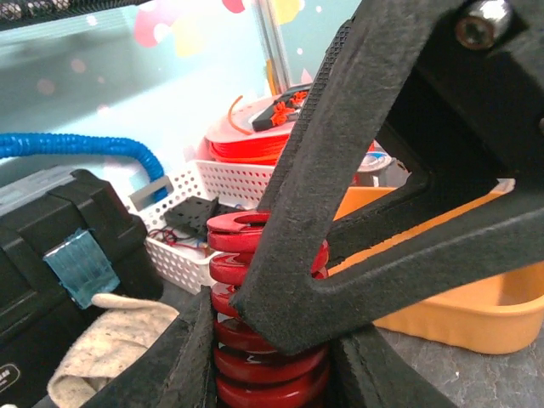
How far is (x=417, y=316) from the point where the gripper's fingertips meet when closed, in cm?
21.6

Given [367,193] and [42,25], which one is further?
[42,25]

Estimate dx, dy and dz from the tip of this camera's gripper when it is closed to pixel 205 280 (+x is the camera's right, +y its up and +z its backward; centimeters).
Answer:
(-7.7, -4.3, -25.6)

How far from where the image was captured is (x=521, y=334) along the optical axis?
244 millimetres

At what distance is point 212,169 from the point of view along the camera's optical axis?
1.964 ft

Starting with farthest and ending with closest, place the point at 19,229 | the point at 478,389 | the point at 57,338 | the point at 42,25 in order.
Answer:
the point at 42,25 → the point at 57,338 → the point at 19,229 → the point at 478,389

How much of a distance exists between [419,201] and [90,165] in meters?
0.566

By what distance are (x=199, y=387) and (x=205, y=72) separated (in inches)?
27.77

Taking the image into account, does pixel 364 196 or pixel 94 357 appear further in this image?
pixel 364 196

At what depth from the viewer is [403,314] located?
0.276m

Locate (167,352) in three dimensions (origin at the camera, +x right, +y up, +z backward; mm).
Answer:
(-22, -29, -65)

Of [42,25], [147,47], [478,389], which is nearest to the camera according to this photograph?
[478,389]

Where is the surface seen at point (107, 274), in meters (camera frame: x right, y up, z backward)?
(-0.182, -0.072, -0.354)

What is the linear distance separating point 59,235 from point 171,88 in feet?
1.314

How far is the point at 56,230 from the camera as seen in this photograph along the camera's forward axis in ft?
1.057

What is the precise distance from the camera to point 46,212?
0.320 m

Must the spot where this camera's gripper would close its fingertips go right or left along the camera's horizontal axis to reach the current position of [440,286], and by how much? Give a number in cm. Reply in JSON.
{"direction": "right", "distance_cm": 3.0}

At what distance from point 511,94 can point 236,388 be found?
0.283ft

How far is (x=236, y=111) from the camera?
732mm

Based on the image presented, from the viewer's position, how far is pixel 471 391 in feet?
0.797

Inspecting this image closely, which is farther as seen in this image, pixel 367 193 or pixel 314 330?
pixel 367 193

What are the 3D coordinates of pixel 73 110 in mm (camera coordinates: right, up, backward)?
(-322, 153, -518)

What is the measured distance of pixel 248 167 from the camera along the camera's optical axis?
0.522m

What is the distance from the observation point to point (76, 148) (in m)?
0.490

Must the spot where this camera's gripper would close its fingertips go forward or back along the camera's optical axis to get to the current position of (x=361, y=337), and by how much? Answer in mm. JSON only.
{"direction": "back", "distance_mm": 26}

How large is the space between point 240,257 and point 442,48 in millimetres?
60

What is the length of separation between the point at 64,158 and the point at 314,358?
56.4cm
